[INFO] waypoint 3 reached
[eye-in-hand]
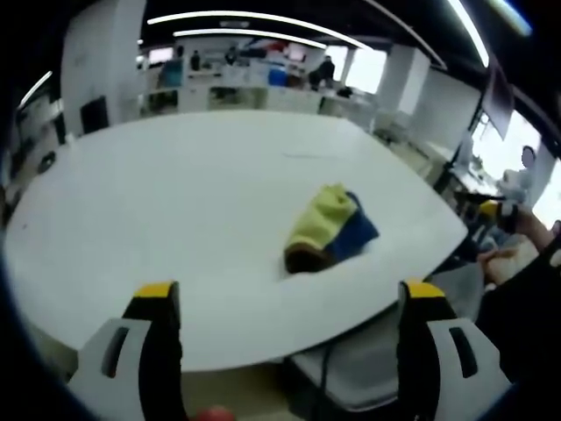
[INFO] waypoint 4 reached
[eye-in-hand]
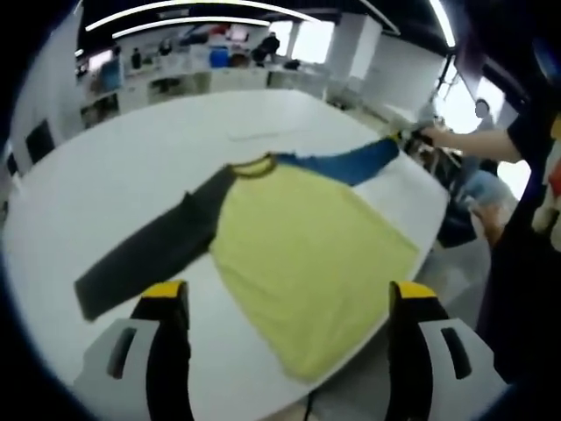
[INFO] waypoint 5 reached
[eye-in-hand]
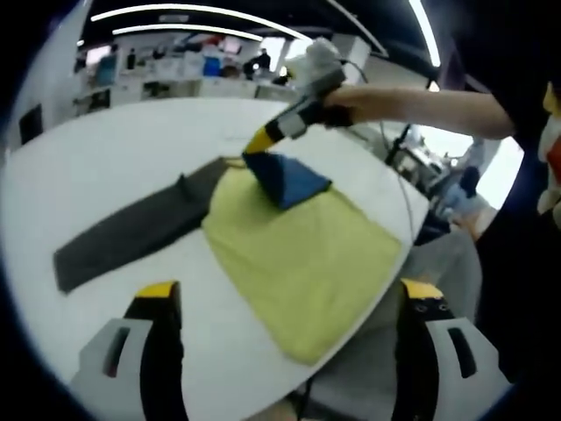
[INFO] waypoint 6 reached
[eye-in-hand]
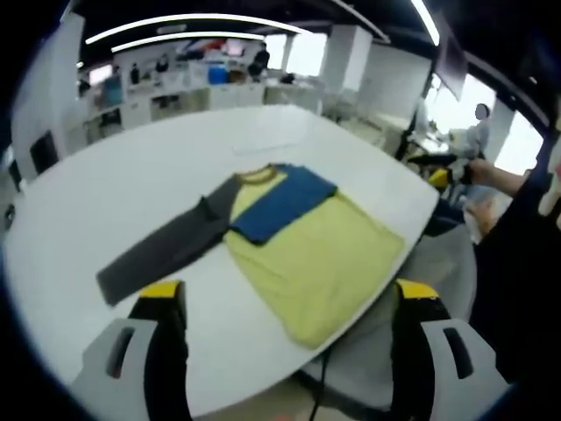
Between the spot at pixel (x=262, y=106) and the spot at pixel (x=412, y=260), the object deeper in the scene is the spot at pixel (x=262, y=106).
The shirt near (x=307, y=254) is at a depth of 0.355 m.
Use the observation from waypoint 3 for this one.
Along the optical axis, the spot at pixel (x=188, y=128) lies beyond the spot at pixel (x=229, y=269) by 0.411 m.
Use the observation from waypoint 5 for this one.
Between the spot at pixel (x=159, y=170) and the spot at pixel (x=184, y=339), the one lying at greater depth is the spot at pixel (x=159, y=170).
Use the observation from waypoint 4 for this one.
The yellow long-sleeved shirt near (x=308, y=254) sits 0.305 m from the camera.
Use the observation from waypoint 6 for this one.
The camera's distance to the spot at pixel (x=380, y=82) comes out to 3.651 m.
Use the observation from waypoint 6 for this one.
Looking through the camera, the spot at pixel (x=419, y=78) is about 2.844 m away.
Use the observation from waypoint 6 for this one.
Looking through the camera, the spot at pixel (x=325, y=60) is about 3.600 m away.
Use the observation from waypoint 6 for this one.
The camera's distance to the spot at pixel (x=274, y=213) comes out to 0.421 m.
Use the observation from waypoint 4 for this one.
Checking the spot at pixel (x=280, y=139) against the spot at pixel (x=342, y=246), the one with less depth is the spot at pixel (x=342, y=246).
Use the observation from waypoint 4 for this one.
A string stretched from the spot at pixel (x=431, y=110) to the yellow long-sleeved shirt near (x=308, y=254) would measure 0.534 m.
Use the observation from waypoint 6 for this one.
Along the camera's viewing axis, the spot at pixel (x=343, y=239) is 0.399 m out.
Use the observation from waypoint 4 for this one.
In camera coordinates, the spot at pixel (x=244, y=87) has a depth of 2.046 m.
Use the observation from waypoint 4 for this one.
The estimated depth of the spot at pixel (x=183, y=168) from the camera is 0.393 m.
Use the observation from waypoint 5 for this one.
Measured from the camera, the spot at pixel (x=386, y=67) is 3.399 m away.
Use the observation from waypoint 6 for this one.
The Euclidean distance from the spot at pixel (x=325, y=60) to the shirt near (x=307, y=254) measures 5.038 m.
